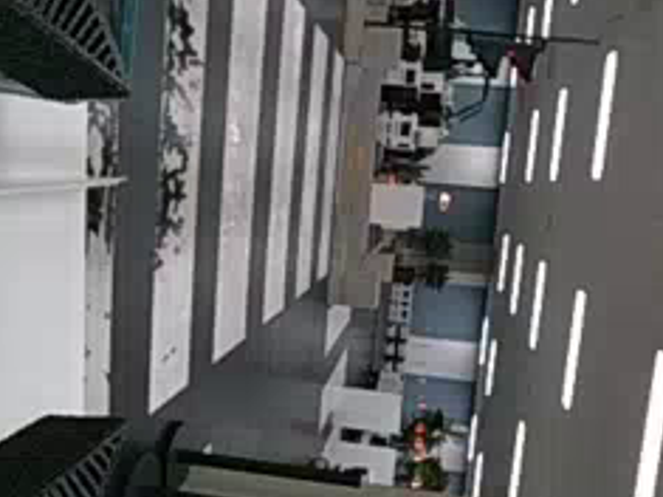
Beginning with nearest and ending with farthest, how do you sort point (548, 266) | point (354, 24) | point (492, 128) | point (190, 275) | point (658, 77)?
1. point (190, 275)
2. point (658, 77)
3. point (354, 24)
4. point (548, 266)
5. point (492, 128)

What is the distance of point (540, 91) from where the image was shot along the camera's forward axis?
10199mm

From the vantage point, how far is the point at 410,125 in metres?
9.153

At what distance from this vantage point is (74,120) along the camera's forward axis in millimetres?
606

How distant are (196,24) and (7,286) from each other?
2383 millimetres

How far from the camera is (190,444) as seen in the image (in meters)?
3.071

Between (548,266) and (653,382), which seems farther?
(548,266)

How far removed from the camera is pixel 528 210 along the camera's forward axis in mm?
10094

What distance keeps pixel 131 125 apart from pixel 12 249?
179.5 centimetres

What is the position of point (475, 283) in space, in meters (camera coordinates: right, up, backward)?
(3.405, -0.838, -14.368)

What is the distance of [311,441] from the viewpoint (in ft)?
22.151

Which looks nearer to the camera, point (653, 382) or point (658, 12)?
point (653, 382)

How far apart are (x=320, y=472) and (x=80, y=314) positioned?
231.5 centimetres

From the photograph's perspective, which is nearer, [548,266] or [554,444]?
[554,444]

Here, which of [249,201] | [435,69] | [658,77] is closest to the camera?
[249,201]

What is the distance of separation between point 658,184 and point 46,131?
4.709 m

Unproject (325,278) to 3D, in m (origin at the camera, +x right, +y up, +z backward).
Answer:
(-0.055, -0.323, -6.635)

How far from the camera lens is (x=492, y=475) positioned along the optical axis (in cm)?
1048.3

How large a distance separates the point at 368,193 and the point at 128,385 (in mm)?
5804

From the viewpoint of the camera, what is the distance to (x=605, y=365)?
5.218m

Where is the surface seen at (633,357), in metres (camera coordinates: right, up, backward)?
(2.296, -0.828, -4.561)

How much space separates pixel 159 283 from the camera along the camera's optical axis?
8.435 ft

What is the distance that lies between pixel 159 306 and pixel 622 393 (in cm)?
377.4
